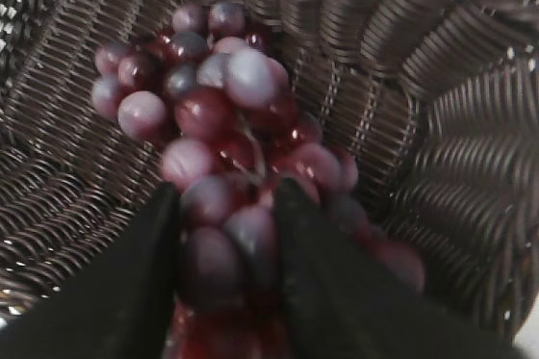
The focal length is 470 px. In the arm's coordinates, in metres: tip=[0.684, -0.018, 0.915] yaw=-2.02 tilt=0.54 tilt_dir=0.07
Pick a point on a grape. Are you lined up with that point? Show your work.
Grape: at (210, 264)
Spot straight below the gripper: (228, 221)
Gap right in the picture ≈ 0.002 m
Gap up in the picture ≈ -0.006 m
Picture right, in the arm's axes = (cos(yaw), sin(yaw)) = (cos(-2.02), sin(-2.02)) = (-0.434, -0.901)
Picture up, in the arm's axes = (-sin(yaw), cos(yaw)) = (0.901, -0.434)
Move = gap right * picture right + gap up * picture up = 0.002 * (-0.434, -0.901) + (-0.006) * (0.901, -0.434) = (-0.006, 0.001) m
New position = tip + move = (0.684, -0.018) + (-0.006, 0.001) = (0.678, -0.017) m
Length of the move = sqrt((-0.006)^2 + 0.001^2) = 0.006 m
Lined up (within 0.02 m)? 0.006 < 0.02, so yes
